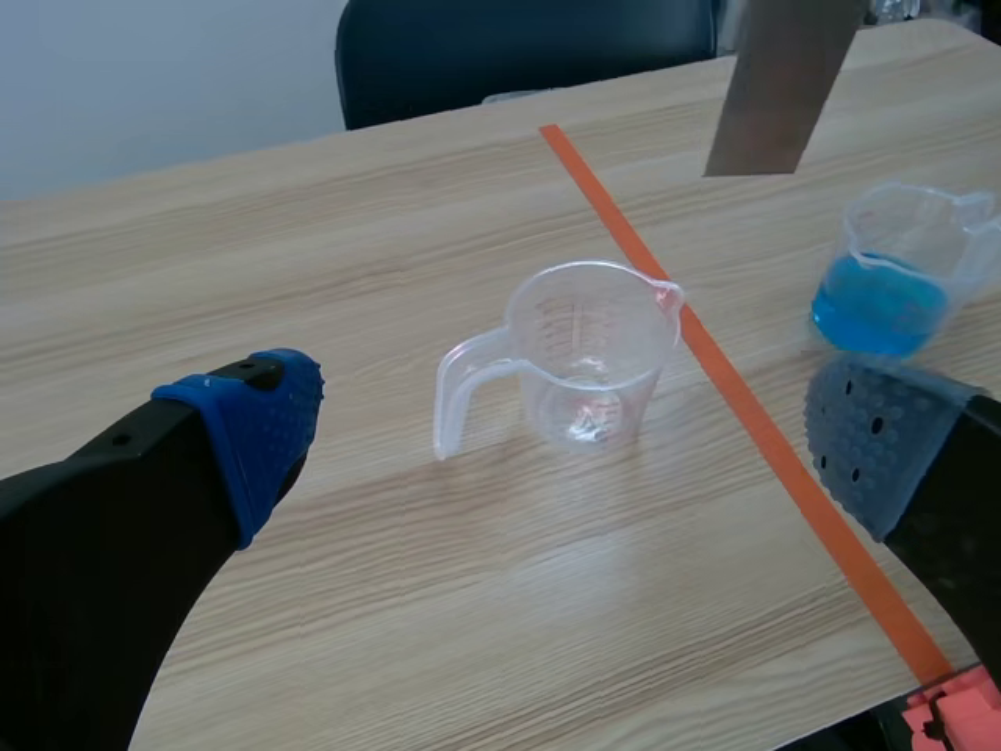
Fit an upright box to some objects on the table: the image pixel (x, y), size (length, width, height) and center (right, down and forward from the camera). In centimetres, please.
clear plastic measuring cup: [588, 344]; [13.1, 8.8, 8.6]; [3.2, -0.4, 36.1] cm

